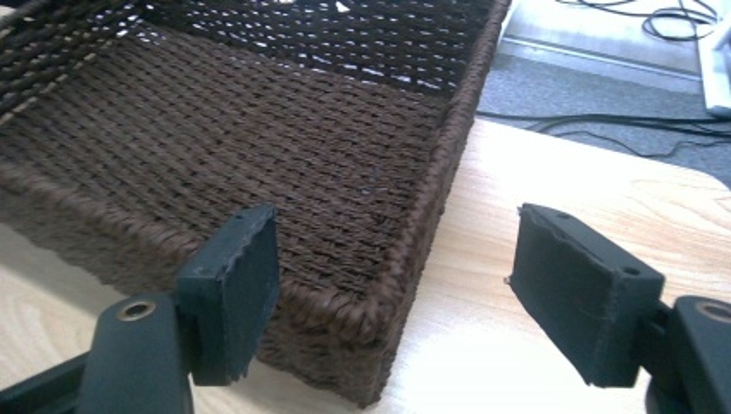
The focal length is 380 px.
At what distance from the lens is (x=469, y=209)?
0.266 m

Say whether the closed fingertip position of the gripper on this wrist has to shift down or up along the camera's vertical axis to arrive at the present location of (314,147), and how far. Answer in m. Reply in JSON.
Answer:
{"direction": "up", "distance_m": 0.054}

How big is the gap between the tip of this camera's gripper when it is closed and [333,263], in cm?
13.4

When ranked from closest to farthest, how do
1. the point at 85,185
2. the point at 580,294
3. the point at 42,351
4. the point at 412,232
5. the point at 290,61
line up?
the point at 580,294
the point at 412,232
the point at 42,351
the point at 85,185
the point at 290,61

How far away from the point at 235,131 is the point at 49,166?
5.77 inches

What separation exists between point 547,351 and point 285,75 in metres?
0.309

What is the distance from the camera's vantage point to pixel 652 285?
66 mm

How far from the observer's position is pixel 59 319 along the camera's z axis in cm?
22.9

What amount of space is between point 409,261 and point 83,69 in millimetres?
394

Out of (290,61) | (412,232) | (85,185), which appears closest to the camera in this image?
(412,232)

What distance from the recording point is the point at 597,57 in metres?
1.515

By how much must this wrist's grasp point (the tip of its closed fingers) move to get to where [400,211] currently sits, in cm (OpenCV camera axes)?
(1.6, -0.3, 15.0)

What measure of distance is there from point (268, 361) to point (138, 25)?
395mm

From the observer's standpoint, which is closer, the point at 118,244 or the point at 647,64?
the point at 118,244

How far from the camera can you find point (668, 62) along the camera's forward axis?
1.475 m

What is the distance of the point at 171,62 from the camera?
0.369 m

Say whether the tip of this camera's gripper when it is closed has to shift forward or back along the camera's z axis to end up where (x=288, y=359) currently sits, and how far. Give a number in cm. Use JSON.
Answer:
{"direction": "forward", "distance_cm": 7.6}

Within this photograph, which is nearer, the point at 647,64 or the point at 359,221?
the point at 359,221

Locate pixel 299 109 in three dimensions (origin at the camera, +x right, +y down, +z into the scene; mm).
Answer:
(-57, -84, 326)

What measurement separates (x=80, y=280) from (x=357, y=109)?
0.781 feet

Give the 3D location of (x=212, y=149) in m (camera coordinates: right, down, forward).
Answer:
(-0.122, -0.046, 0.301)

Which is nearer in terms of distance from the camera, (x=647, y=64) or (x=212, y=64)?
(x=212, y=64)

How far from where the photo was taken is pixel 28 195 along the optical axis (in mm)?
180

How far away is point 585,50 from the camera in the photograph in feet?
5.032

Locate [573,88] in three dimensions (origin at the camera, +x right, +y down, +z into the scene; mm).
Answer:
(790, -447, 1413)

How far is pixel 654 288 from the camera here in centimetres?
6.6

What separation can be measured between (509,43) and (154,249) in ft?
5.726
